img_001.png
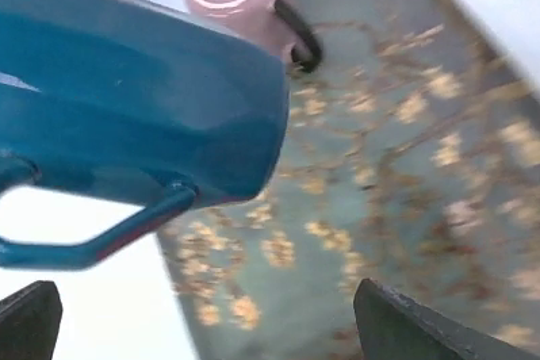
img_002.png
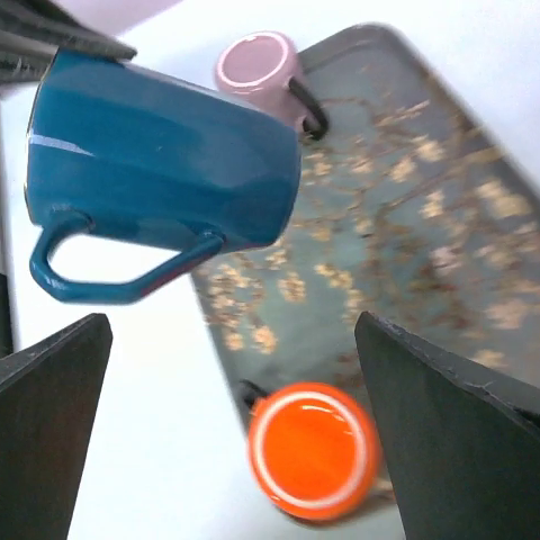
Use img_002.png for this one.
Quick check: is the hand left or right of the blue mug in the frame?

Right.

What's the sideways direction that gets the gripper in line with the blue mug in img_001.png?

Left.

